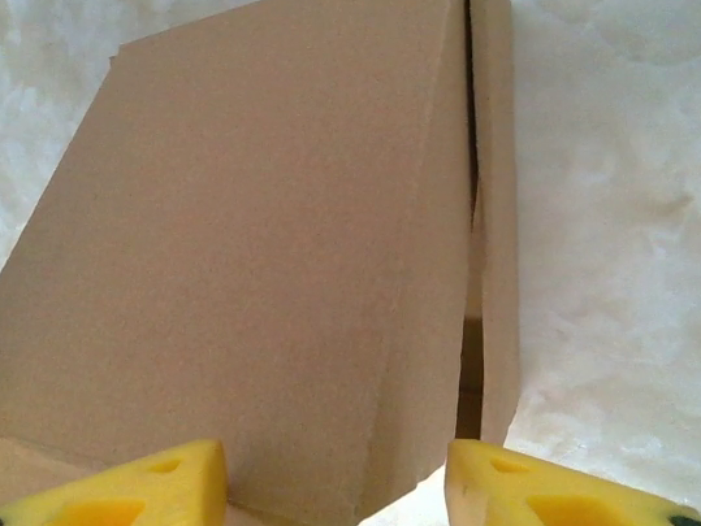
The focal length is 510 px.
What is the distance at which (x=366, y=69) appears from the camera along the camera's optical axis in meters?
0.130

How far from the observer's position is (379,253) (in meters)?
0.104

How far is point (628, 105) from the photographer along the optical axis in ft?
0.575

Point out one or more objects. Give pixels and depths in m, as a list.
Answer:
- box [281,240]: 0.116 m

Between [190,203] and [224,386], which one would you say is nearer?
[224,386]

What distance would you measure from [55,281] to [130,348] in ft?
0.153

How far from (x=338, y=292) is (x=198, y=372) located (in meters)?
0.036

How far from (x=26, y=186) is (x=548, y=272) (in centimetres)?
32.5

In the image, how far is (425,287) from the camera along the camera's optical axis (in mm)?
111

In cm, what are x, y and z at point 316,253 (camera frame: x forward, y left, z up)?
(11.0, 0.7, 0.2)

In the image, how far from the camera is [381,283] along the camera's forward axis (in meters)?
0.101

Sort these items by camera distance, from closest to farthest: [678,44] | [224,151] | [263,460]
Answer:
[263,460] → [224,151] → [678,44]

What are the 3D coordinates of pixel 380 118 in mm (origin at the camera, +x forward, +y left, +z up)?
(121, -7, 34)

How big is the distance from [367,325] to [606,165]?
12.8 cm

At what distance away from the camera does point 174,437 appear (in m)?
0.105

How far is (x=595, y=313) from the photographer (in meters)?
0.189

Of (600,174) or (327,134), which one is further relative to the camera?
(600,174)

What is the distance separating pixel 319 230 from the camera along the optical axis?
0.113 meters
